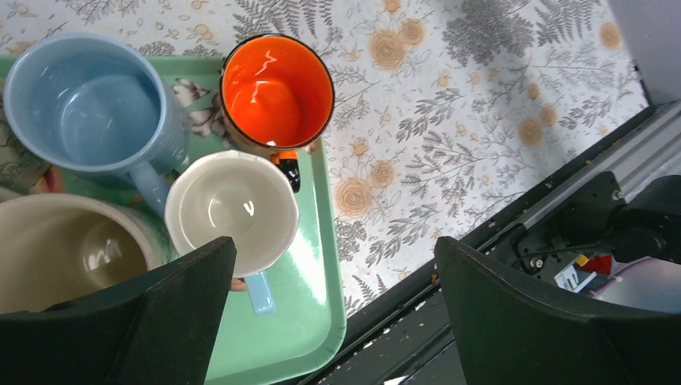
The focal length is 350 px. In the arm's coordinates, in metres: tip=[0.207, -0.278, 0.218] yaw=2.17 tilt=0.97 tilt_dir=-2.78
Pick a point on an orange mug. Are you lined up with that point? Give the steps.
Orange mug: at (275, 80)
Spot straight below the gripper: (295, 231)
Error right in the image ~ -0.001 m
Error up in the image ~ 0.140 m
Image right, in the arm's axes = (cos(yaw), sin(yaw)) = (cos(2.17), sin(2.17)) = (-0.564, 0.826)
Image up, in the arm's axes = (-sin(yaw), cos(yaw)) = (-0.826, -0.564)
Move = error right * image right + error up * image up = -0.001 * (-0.564, 0.826) + 0.140 * (-0.826, -0.564) = (-0.115, -0.080) m
New position = tip + move = (0.207, -0.278) + (-0.115, -0.080) = (0.092, -0.358) m
Distance to move = sqrt((-0.115)**2 + (-0.080)**2) = 0.140 m
Lined up (within 0.02 m)? 0.140 >= 0.02, so no
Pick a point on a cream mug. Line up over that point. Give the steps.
Cream mug: at (81, 244)
Spot straight below the gripper: (295, 231)
Error right in the image ~ -0.157 m
Error up in the image ~ -0.013 m
Image right, in the arm's axes = (cos(yaw), sin(yaw)) = (cos(2.17), sin(2.17)) = (-0.564, 0.826)
Image up, in the arm's axes = (-sin(yaw), cos(yaw)) = (-0.826, -0.564)
Move = error right * image right + error up * image up = -0.157 * (-0.564, 0.826) + (-0.013) * (-0.826, -0.564) = (0.099, -0.122) m
New position = tip + move = (0.207, -0.278) + (0.099, -0.122) = (0.306, -0.400) m
Distance to move = sqrt(0.099**2 + (-0.122)**2) = 0.157 m
Already lined up (within 0.02 m)? 0.157 >= 0.02, so no
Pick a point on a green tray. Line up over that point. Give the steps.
Green tray: at (275, 346)
Spot straight below the gripper: (295, 231)
Error right in the image ~ 0.005 m (measured in the arm's xy plane; from this camera angle, the point appears left of the landing spot)
Error up in the image ~ -0.118 m
Image right, in the arm's axes = (cos(yaw), sin(yaw)) = (cos(2.17), sin(2.17)) = (-0.564, 0.826)
Image up, in the arm's axes = (-sin(yaw), cos(yaw)) = (-0.826, -0.564)
Move = error right * image right + error up * image up = 0.005 * (-0.564, 0.826) + (-0.118) * (-0.826, -0.564) = (0.095, 0.071) m
New position = tip + move = (0.207, -0.278) + (0.095, 0.071) = (0.302, -0.207) m
Distance to move = sqrt(0.095**2 + 0.071**2) = 0.119 m
Already lined up (within 0.02 m)? 0.119 >= 0.02, so no
